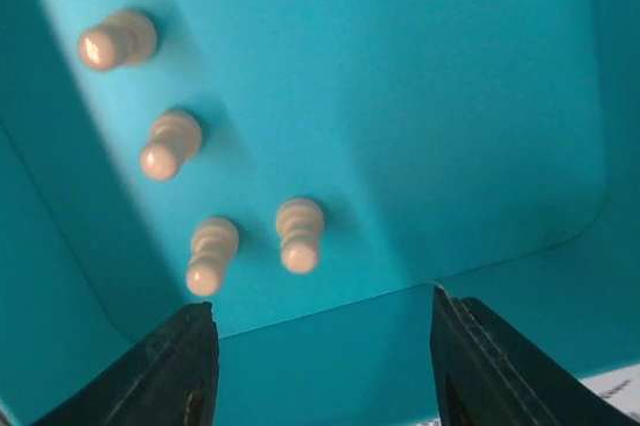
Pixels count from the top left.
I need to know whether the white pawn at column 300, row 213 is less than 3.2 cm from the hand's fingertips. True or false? false
